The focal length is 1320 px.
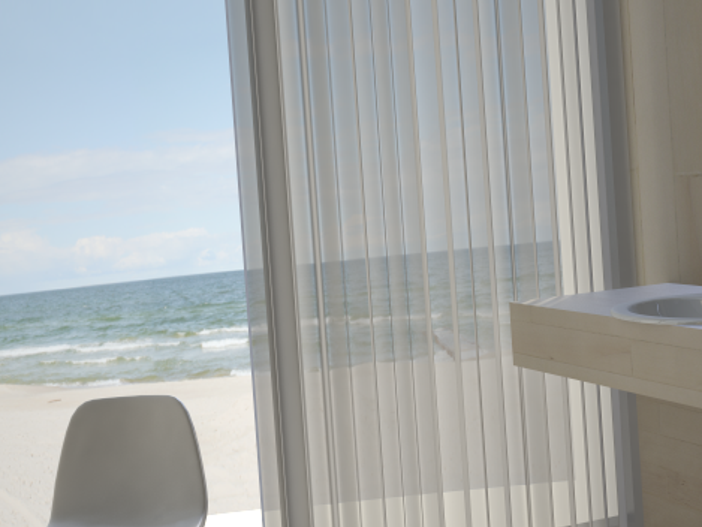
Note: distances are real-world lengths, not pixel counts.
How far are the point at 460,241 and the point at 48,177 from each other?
1026 centimetres

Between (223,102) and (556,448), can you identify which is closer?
(556,448)

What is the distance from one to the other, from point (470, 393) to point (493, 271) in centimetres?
34

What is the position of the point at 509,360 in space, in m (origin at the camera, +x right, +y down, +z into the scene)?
(0.45, 0.27, 3.76)

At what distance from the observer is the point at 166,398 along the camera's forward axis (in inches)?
124

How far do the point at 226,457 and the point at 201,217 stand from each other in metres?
2.49

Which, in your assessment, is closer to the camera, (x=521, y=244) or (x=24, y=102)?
(x=521, y=244)

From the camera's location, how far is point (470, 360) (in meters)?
3.70

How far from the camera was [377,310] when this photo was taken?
3610 millimetres

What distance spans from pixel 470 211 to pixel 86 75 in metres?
10.3

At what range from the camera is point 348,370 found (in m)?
3.54

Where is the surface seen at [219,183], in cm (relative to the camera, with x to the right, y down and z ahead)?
(-135, -83, 1368)

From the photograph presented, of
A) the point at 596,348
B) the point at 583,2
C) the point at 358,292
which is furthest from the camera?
the point at 583,2

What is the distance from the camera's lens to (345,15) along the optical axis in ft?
11.5

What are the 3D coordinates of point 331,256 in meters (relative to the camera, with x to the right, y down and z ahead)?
(-0.05, -0.02, 3.55)

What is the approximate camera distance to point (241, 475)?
1391cm

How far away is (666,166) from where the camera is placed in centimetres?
380

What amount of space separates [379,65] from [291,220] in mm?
501

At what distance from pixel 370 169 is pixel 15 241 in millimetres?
10300

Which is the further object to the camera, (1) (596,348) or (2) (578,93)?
(2) (578,93)

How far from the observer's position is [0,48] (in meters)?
13.2

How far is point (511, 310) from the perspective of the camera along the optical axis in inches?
144

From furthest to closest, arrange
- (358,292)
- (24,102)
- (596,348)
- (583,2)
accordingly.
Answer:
(24,102)
(583,2)
(358,292)
(596,348)
